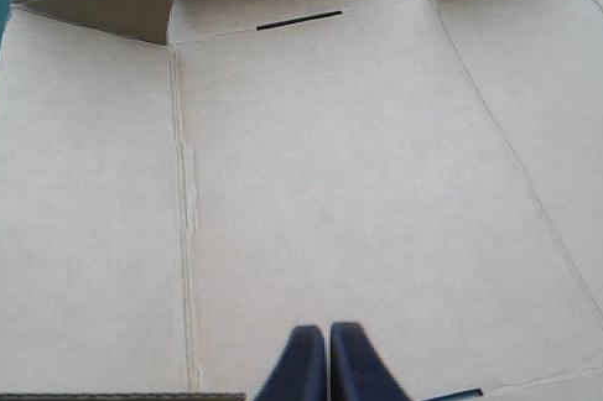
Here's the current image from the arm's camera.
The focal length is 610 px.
How far the fingers are from the box @ (337, 189)? Roughly is fine. Use a full sentence.
Answer: Right now, the box @ (337, 189) is 20 cm from the gripper tips.
